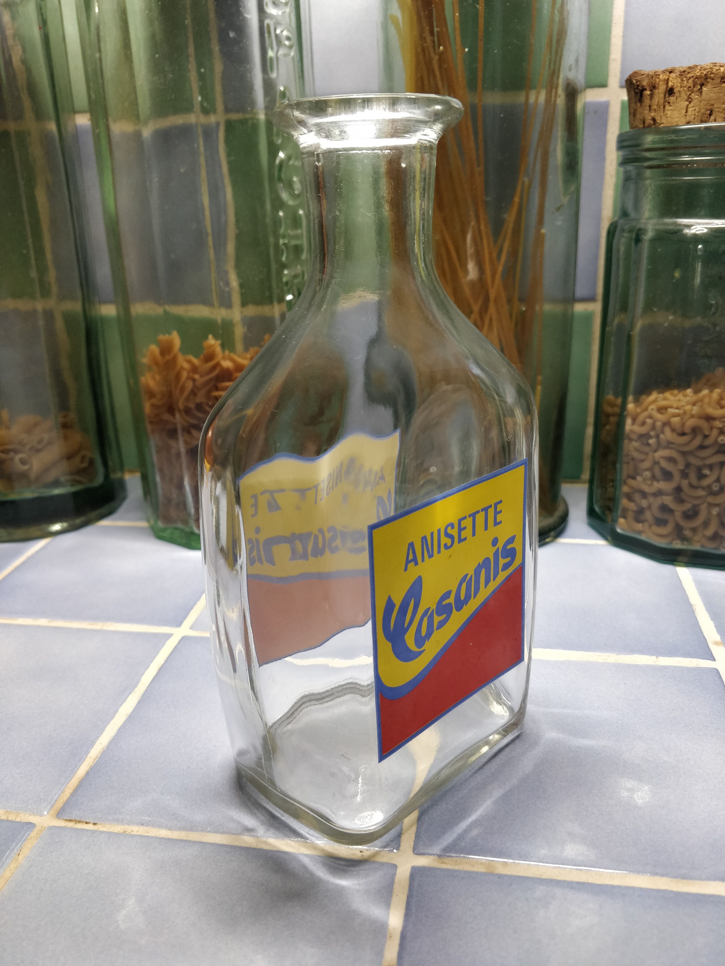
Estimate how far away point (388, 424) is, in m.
0.173
